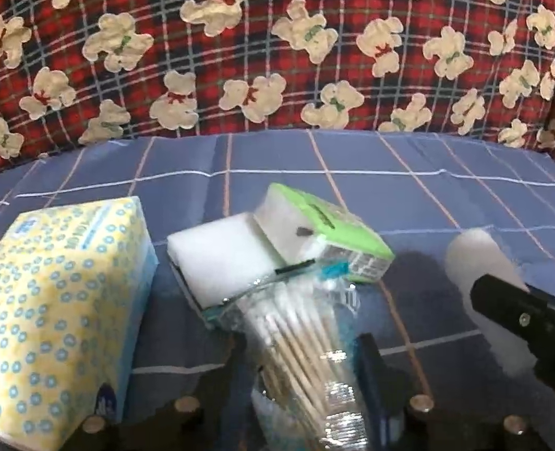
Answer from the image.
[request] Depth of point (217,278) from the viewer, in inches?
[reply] 5.9
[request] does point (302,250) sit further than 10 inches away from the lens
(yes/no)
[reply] No
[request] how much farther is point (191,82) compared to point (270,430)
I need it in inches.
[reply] 9.1
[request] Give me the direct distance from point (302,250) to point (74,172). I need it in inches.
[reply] 11.3
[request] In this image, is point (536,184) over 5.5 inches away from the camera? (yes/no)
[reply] Yes
